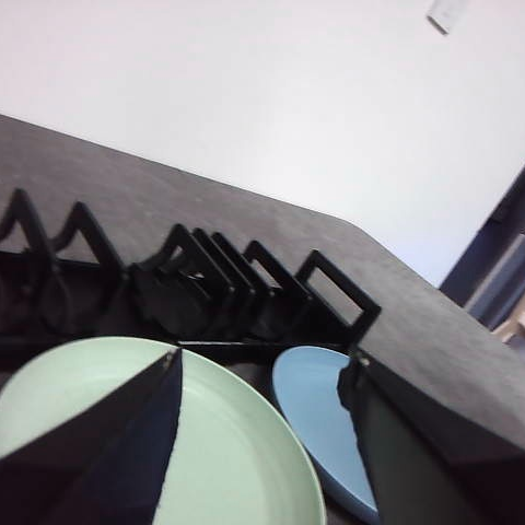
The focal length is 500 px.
Best lateral move for the gripper to clear the green plate at 241,469: right.
The blue plate at 306,371 is offset from the green plate at 241,469, in the camera's directions, by 2 in to the right, 1 in up and 5 in forward.
